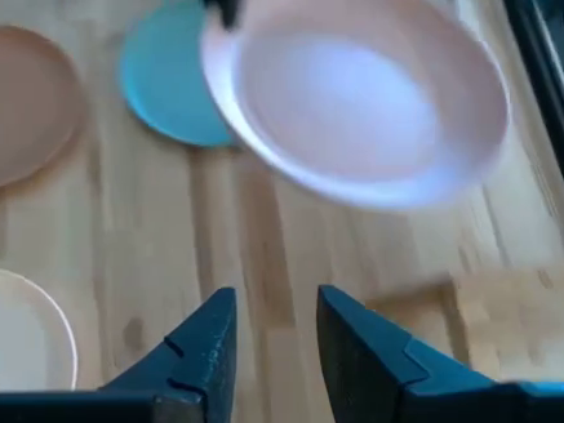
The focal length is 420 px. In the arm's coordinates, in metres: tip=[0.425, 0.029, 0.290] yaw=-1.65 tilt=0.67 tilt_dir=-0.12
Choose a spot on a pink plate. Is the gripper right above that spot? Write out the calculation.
Pink plate: at (359, 96)
Where the gripper would land: (239, 350)
Error right in the image ≈ 0.073 m
Error up in the image ≈ 0.156 m
Image right, in the arm's axes = (cos(yaw), sin(yaw)) = (cos(-1.65), sin(-1.65)) = (-0.079, -0.997)
Image up, in the arm's axes = (-sin(yaw), cos(yaw)) = (0.997, -0.079)
Move = error right * image right + error up * image up = 0.073 * (-0.079, -0.997) + 0.156 * (0.997, -0.079) = (0.150, -0.085) m
Goal = tip + move = (0.425, 0.029) + (0.150, -0.085) = (0.575, -0.056) m
Distance to move = sqrt(0.150^2 + (-0.085)^2) = 0.172 m
Lined up (within 0.02 m)? 0.172 >= 0.02, so no
